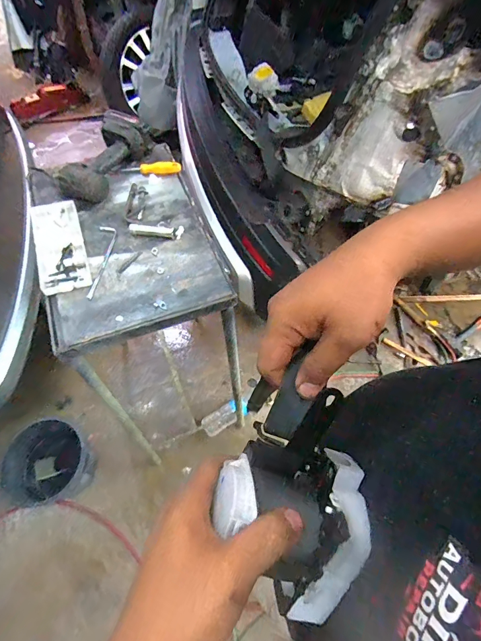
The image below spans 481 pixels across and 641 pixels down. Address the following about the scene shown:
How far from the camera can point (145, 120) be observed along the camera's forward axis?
194.3 centimetres

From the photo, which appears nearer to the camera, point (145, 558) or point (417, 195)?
point (145, 558)

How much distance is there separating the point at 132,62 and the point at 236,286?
1.292m

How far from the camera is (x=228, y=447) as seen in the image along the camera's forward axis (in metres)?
1.410

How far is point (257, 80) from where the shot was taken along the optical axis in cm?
112.7

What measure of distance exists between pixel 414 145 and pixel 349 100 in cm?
19.6

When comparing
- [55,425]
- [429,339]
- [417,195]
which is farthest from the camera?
[429,339]

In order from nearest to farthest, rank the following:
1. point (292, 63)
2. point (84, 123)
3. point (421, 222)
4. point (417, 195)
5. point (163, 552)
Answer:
1. point (163, 552)
2. point (421, 222)
3. point (417, 195)
4. point (292, 63)
5. point (84, 123)

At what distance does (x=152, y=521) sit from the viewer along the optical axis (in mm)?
1288

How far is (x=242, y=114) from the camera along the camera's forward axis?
123.7 cm

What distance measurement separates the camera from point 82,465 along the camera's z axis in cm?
127.8

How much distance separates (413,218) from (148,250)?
546 millimetres

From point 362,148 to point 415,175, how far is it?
217 millimetres

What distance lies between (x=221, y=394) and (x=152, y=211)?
0.888m

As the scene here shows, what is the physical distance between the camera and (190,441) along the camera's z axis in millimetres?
1391

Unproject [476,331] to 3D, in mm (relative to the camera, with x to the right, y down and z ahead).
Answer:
(1077, 50, 1681)

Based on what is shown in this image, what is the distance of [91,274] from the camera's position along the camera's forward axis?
0.692 metres

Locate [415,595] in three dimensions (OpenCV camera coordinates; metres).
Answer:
(0.095, 0.149, 0.200)

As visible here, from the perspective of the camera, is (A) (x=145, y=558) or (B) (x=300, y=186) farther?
(B) (x=300, y=186)

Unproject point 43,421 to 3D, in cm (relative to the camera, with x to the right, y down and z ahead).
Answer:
(-66.9, 34.5, 125.3)

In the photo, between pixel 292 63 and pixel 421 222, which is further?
pixel 292 63

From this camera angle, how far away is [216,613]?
0.202 meters

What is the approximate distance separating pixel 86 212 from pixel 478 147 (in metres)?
1.021
